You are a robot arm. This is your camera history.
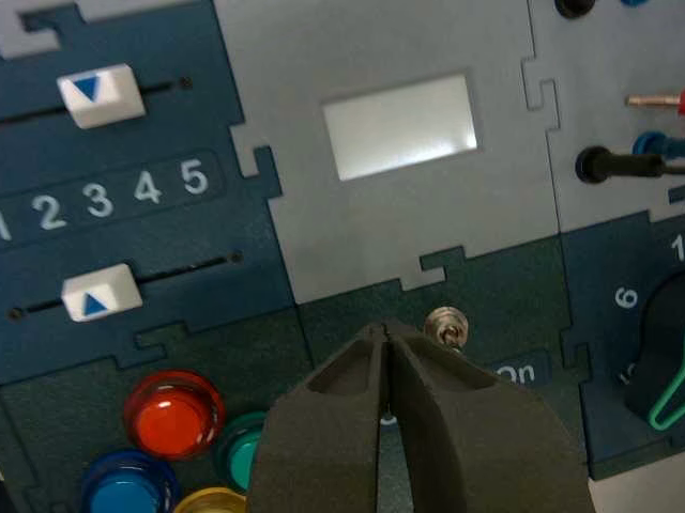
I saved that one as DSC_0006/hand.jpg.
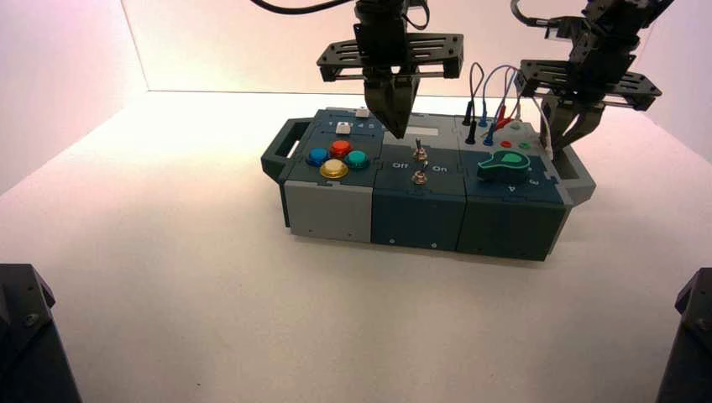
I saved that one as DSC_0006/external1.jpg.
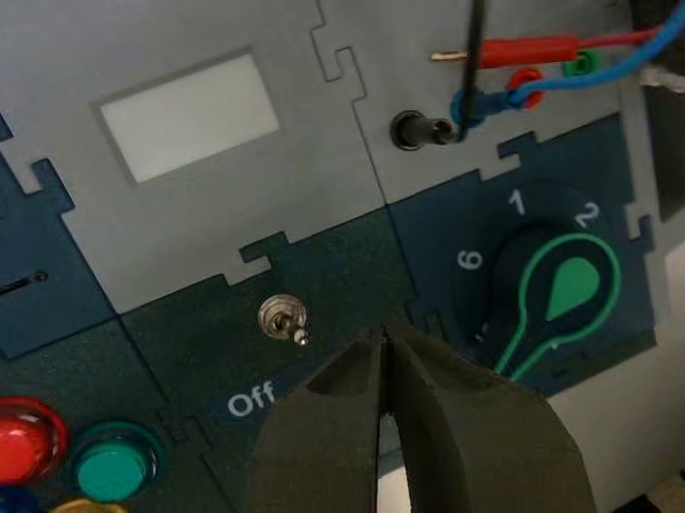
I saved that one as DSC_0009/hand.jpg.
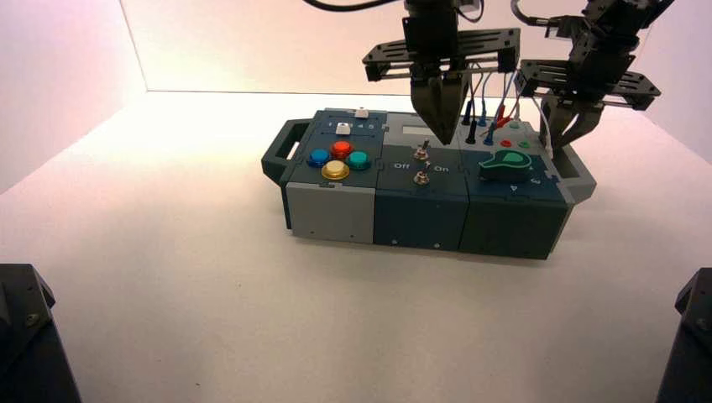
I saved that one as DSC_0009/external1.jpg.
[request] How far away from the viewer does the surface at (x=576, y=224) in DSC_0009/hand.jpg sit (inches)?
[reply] I'd estimate 7.3 inches.
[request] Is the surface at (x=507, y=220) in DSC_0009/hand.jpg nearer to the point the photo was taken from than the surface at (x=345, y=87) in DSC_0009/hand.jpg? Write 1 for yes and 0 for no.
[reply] 0
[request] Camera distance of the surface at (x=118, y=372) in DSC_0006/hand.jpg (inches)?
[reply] Approximately 6.2 inches.
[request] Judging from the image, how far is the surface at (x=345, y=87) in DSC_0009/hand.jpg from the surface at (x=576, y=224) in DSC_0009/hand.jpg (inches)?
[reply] The distance is about 4.2 inches.
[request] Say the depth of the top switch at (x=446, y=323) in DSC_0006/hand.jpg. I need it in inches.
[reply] It's 6.6 inches away.
